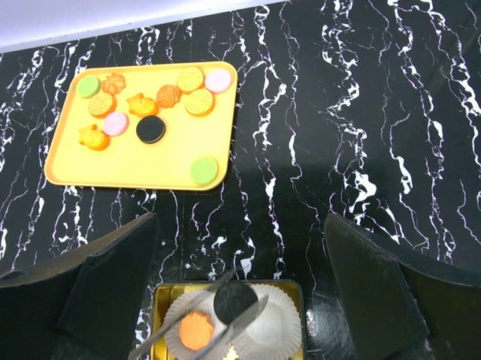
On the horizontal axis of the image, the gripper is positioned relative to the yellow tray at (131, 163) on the right.
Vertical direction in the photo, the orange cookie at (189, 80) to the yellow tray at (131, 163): down.
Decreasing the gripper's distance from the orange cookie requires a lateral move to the left.
